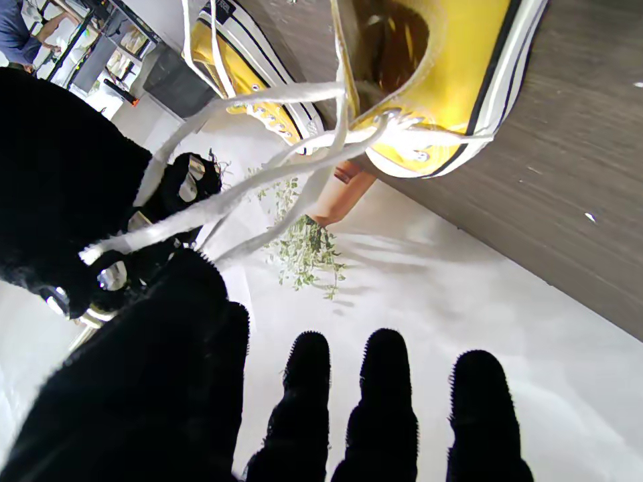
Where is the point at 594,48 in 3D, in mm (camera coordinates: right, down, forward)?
(96, -68, 143)

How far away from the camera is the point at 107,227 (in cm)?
15.3

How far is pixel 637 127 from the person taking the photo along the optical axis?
0.527 feet

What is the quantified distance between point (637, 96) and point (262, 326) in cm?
47.2

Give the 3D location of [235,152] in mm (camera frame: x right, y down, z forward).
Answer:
(-164, -167, 686)

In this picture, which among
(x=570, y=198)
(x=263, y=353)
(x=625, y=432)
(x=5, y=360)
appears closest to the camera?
(x=570, y=198)

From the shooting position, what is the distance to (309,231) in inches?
22.37

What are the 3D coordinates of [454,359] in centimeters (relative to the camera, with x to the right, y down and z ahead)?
(14.7, 13.3, 42.0)

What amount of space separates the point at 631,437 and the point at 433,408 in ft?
0.544

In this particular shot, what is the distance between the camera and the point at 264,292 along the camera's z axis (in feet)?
1.830

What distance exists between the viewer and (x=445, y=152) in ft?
0.696

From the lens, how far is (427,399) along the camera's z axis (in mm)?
416

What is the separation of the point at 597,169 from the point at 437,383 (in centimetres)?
29.3

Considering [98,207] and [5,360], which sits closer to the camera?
[98,207]

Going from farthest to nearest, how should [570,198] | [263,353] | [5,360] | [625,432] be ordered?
[5,360] > [263,353] > [625,432] > [570,198]

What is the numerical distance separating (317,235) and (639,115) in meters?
0.426

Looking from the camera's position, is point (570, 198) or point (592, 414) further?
point (592, 414)

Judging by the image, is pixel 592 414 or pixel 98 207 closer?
pixel 98 207

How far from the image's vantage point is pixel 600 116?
6.68 inches

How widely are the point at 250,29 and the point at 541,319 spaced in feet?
1.368

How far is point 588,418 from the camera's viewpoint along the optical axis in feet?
1.163

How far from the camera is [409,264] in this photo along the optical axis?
0.481 metres

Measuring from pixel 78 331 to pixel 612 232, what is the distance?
818 mm
